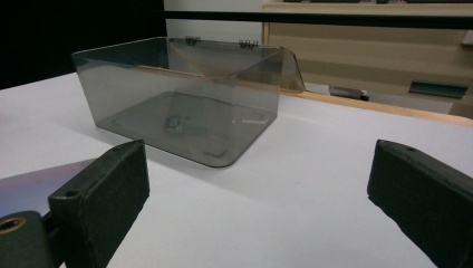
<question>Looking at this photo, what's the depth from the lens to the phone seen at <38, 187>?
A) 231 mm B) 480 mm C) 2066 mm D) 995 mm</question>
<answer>A) 231 mm</answer>
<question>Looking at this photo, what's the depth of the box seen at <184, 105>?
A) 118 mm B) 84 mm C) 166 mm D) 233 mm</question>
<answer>D) 233 mm</answer>
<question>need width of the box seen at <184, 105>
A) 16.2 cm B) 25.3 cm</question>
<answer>B) 25.3 cm</answer>
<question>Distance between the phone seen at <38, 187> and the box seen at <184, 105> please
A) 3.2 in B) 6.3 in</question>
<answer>B) 6.3 in</answer>
